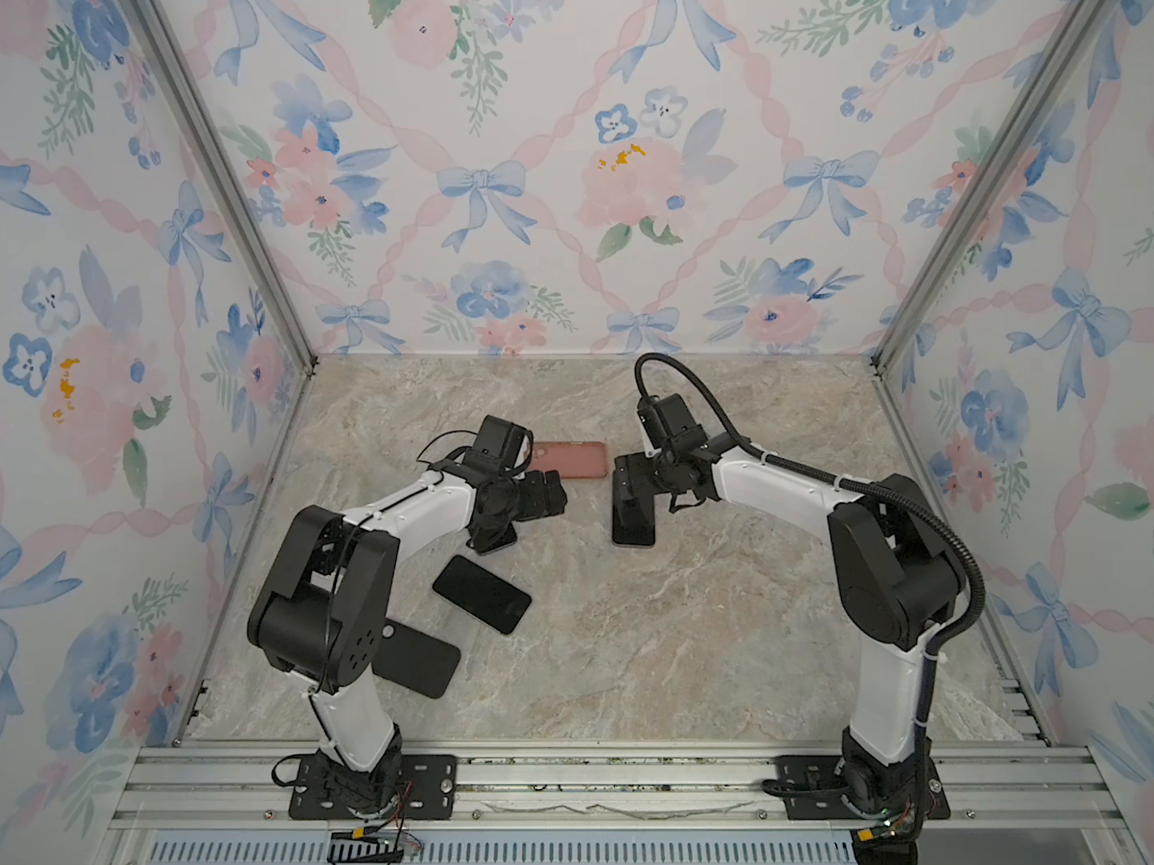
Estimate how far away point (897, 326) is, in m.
1.193
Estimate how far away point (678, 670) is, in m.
0.856
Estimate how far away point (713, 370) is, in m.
1.225
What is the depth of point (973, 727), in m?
0.808
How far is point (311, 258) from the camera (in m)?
1.081
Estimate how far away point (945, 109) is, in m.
0.887
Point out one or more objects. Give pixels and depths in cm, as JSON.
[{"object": "black phone case", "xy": [425, 664], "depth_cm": 86.1}, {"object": "aluminium front rail frame", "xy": [650, 798], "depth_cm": 75.9}]
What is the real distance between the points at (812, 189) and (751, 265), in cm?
16.2
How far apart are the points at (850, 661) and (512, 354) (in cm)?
80.8
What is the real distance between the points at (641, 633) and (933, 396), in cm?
71.5
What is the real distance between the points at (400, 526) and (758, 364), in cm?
90.7
